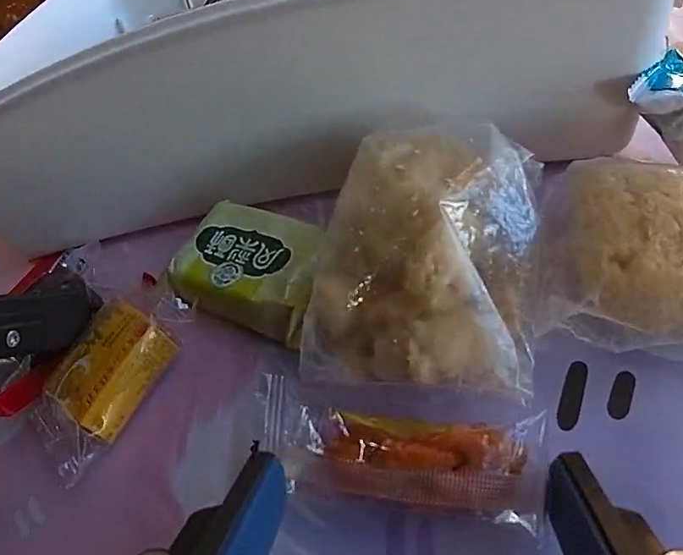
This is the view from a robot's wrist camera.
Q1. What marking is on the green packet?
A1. It has a dark label with pale Chinese-style characters on it.

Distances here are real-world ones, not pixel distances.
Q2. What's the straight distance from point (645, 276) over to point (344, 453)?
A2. 4 inches.

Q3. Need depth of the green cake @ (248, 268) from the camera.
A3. 6 inches.

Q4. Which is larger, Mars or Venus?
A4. Venus is larger

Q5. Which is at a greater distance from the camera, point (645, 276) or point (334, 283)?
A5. Point (334, 283).

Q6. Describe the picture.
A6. A gripper reaches over several wrapped snacks lying on a purple surface beside a white container.

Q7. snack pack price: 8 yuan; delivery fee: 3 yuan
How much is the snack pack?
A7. The snack pack costs 8 yuan.

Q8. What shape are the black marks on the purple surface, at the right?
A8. They are elongated ovals.

